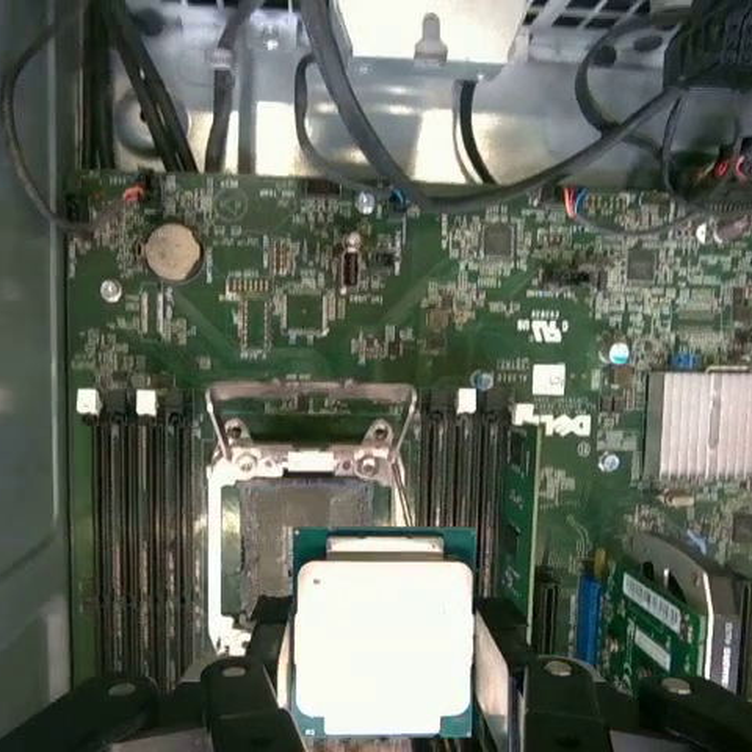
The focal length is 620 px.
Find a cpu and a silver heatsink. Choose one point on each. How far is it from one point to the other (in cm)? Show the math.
Cpu: pixel (383, 633), depth ≈ 14.2 cm
Silver heatsink: pixel (707, 425), depth ≈ 24.1 cm
Difference across the image ≈ 13.8 cm
Depth difference = 24.1 − 14.2 = 9.9 cm
Total distance = √(difference across the image² + depth difference²) = √(13.8² + 9.9²) = 17.0 cm
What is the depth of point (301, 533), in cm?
14.7
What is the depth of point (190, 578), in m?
0.241
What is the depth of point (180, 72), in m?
0.244
